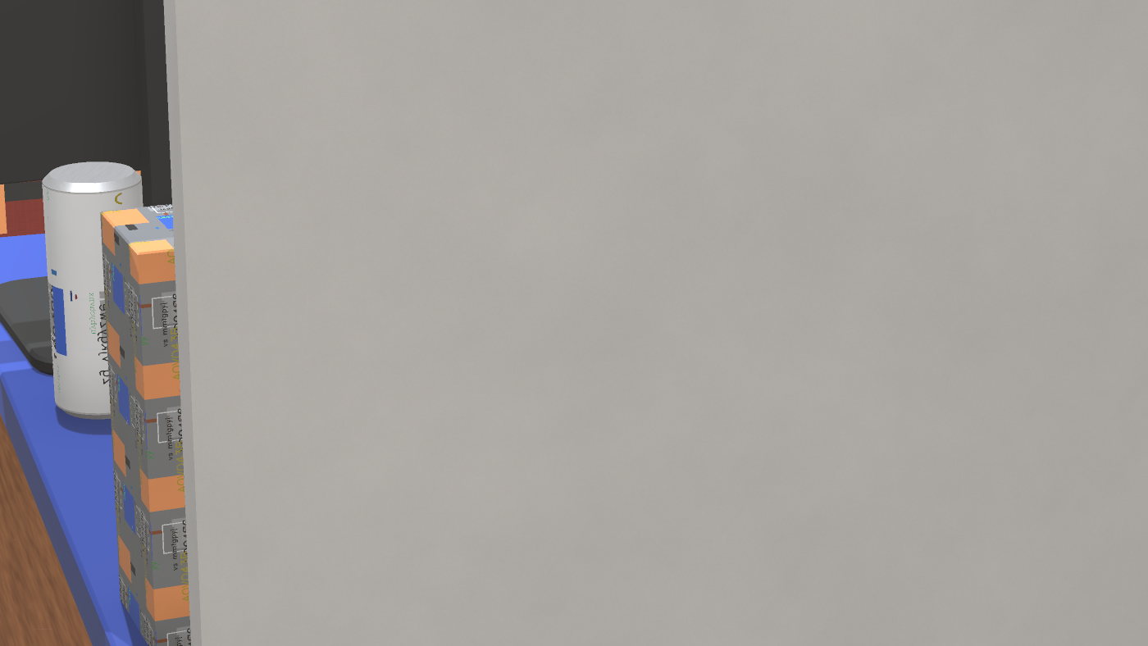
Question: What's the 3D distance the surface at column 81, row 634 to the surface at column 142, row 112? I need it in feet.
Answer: The vector from the surface at column 81, row 634 to the surface at column 142, row 112 has a length of 4.5 feet.

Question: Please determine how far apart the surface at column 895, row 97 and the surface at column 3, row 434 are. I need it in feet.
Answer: Taking depth into account, the surface at column 895, row 97 and the surface at column 3, row 434 are 8.6 feet apart.

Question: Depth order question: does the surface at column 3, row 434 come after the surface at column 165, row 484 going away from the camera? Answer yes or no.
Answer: yes

